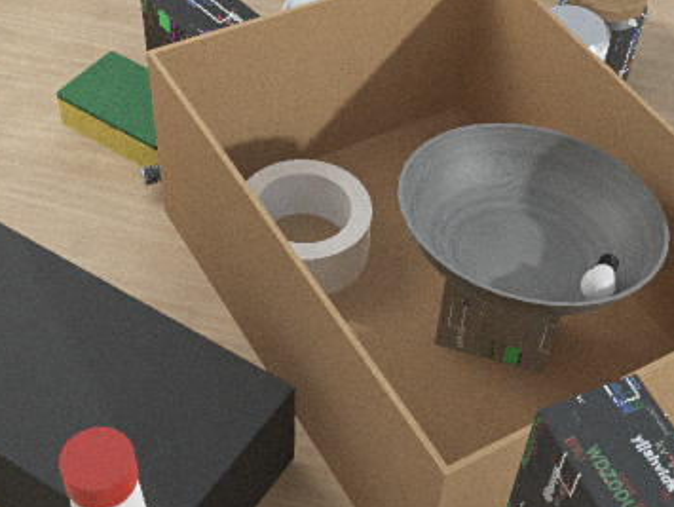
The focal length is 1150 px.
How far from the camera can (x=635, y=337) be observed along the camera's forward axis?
2.961ft

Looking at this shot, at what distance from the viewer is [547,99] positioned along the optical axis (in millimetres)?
940

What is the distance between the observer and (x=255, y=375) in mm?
760

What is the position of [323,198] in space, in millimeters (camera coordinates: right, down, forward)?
(-11, -46, 957)

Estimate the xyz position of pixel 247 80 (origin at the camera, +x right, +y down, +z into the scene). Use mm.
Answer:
(-70, -136, 912)

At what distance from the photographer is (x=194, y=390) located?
75.0cm

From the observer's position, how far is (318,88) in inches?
37.76

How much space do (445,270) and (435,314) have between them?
16.7cm

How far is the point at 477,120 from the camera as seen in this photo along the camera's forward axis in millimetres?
1054

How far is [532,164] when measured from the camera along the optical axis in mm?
870

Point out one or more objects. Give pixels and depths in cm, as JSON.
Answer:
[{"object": "bulb", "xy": [600, 278], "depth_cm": 76.2}, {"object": "bowl", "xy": [530, 217], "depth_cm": 86.1}]

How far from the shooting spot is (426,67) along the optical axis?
39.78 inches
